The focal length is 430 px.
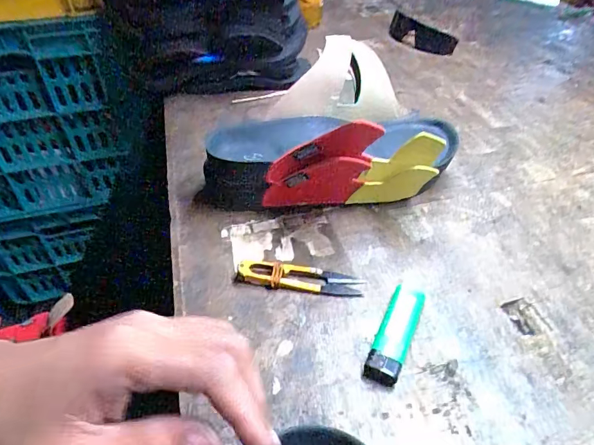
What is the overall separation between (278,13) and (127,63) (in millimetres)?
252

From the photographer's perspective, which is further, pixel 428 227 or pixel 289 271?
pixel 428 227

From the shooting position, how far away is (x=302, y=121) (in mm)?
433

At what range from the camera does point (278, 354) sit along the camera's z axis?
1.000 ft

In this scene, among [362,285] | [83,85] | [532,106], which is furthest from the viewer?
[83,85]

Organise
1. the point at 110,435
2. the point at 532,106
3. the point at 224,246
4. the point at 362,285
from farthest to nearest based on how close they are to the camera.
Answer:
the point at 532,106, the point at 224,246, the point at 362,285, the point at 110,435

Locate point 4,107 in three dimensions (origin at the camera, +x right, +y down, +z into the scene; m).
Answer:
(-0.420, -0.165, 0.618)

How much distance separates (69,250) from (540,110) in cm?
80.4

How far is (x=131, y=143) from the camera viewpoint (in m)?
0.73

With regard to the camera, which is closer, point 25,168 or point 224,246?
point 224,246

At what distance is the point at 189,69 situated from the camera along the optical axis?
60.6 cm

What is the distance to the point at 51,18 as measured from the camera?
0.55 meters

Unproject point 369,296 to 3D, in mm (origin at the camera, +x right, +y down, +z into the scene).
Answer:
(58, 59, 342)

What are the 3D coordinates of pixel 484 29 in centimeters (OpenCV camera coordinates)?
(33.4, -34.4, 76.7)

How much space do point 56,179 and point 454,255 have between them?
65.0cm

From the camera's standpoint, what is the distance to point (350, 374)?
0.29 m

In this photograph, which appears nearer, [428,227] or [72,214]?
[428,227]

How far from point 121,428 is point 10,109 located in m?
0.61

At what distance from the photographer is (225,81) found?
2.023ft

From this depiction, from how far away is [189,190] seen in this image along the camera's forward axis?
1.430ft

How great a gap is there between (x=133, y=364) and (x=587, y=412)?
0.27 metres

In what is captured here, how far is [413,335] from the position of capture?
1.020 feet

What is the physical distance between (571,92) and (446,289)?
428 millimetres
